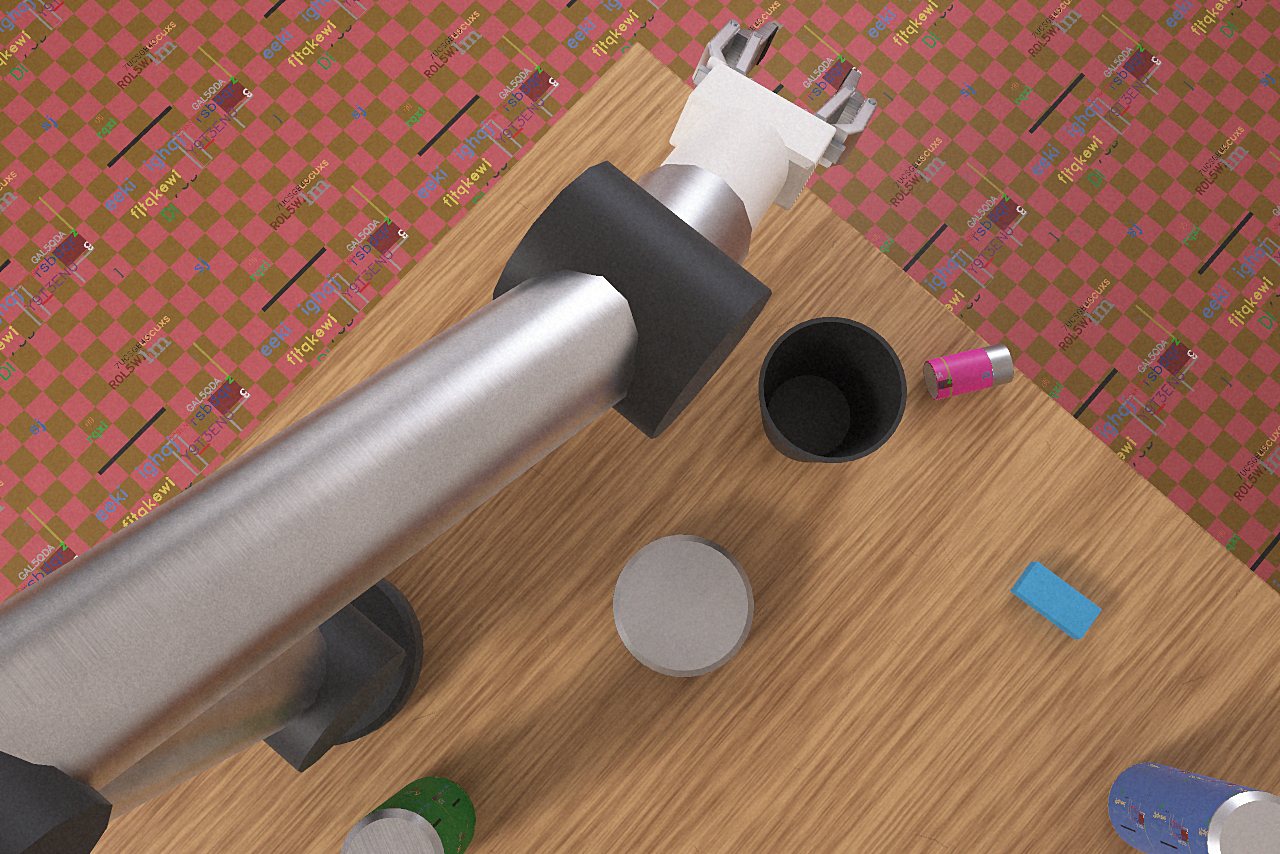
- Quick one: depth of the battery @ (968, 371) (cm)? Reply in plain English.
- From the viewpoint of this photo, the battery @ (968, 371) is 74.6 centimetres away.
- Depth estimate for the cup @ (831, 391), please. (Unit: cm) Reply in plain English.
- The estimated depth of the cup @ (831, 391) from the camera is 76.5 centimetres.
- Find the distance between the cup @ (831, 391) and the can @ (683, 605). (Unit: cm) Reply in plain English.
- The estimated distance from the can @ (683, 605) to the cup @ (831, 391) is 17.1 centimetres.
- please estimate depth for the can @ (683, 605)
(Unit: cm) Reply in plain English.
- From the lens, the can @ (683, 605) is about 71.1 centimetres away.
- what depth is the block @ (1056, 600) at
(Unit: cm) Reply in plain English.
- Seen from the camera, the block @ (1056, 600) lies at a depth of 73.7 centimetres.
